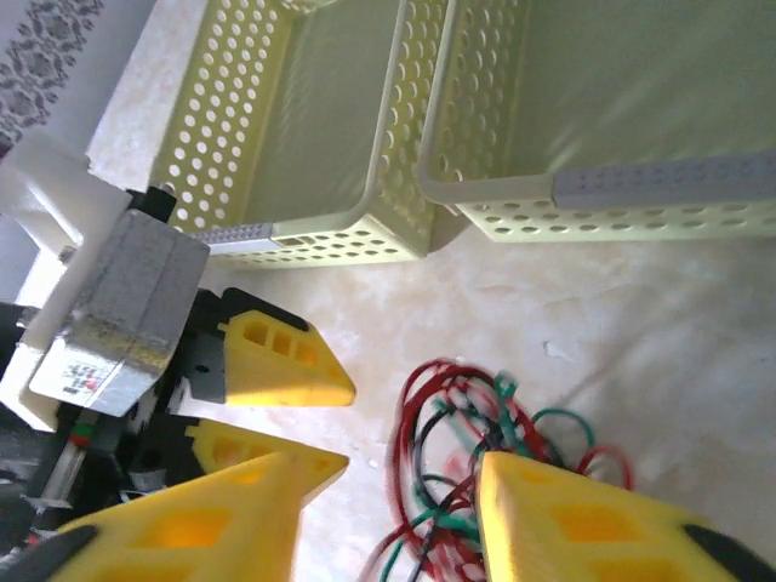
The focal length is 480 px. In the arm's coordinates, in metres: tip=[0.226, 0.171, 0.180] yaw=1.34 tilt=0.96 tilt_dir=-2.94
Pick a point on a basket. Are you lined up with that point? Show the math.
Basket: at (602, 120)
Going straight down, the gripper lands at: (571, 483)
Gap right in the image ≈ 0.048 m
Gap up in the image ≈ 0.192 m
Image right, in the arm's axes = (cos(yaw), sin(yaw)) = (cos(1.34), sin(1.34)) = (0.229, 0.973)
Image up, in the arm's axes = (-sin(yaw), cos(yaw)) = (-0.973, 0.229)
Move = gap right × image right + gap up × image up = 0.048 × (0.229, 0.973) + 0.192 × (-0.973, 0.229) = (-0.176, 0.091) m
New position = tip + move = (0.226, 0.171) + (-0.176, 0.091) = (0.050, 0.262) m
Length of the move = √((-0.176)² + 0.091²) = 0.198 m
Lined up (within 0.02 m)? 0.198 ≥ 0.02, so no
